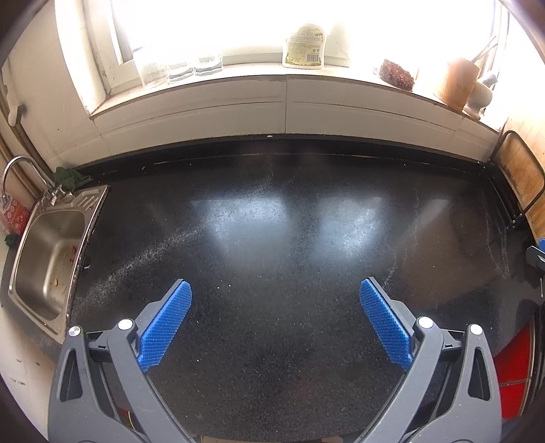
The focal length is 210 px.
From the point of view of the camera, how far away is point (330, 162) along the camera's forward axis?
38.3cm

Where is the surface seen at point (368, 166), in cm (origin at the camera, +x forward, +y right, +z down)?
(37.8, 19.2, -11.4)

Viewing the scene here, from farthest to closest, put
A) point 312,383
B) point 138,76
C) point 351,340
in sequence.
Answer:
point 138,76, point 351,340, point 312,383

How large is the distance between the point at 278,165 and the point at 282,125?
0.08 meters

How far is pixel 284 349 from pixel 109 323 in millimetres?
265

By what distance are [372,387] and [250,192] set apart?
34.7 centimetres

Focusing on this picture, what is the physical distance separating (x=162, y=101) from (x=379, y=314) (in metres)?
0.42

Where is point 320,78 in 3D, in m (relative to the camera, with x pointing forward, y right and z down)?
(0.277, 0.079, -0.235)

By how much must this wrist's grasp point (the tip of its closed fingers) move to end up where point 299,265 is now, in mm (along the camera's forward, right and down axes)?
(146, 38, 22)

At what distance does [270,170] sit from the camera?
1.229 ft

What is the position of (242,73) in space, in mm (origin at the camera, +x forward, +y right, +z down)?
(282, -48, -248)

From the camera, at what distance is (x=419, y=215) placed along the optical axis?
1.027 feet

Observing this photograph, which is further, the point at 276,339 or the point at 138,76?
the point at 138,76

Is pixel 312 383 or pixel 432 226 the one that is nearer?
pixel 312 383

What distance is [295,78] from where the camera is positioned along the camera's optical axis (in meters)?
0.28

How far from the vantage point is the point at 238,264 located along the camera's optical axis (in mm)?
280

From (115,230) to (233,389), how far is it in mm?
331

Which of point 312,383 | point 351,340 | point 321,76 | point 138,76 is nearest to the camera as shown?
point 312,383

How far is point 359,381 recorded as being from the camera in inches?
7.34

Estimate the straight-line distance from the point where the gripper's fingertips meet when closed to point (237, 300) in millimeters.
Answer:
144

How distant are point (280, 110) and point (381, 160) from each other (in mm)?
234

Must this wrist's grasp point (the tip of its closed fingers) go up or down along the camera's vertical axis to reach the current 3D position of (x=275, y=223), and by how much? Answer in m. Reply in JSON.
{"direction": "up", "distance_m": 0.035}

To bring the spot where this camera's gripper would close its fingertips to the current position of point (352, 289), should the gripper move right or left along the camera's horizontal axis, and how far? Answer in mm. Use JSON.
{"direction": "right", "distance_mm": 106}

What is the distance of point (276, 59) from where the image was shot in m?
0.31

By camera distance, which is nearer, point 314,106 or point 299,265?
point 299,265

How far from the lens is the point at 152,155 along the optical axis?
38.8 centimetres

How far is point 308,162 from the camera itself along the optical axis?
385 mm
